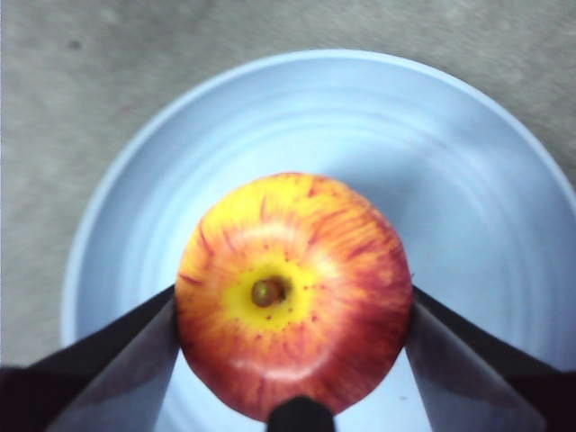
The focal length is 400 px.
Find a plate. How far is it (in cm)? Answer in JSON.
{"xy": [479, 202], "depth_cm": 17.4}
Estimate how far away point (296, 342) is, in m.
0.099
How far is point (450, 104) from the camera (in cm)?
17.9
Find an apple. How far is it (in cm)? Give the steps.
Location: (294, 285)
Edge pixels: (176, 305), (410, 284)
Size in the image = √((410 - 176)² + (305 - 284)²) = 235 px
Physical size ≈ 6.4 cm
Depth = focal length × physical size / size in the image = 400 × 6.4 / 235 = 10.9 cm
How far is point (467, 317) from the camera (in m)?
0.170
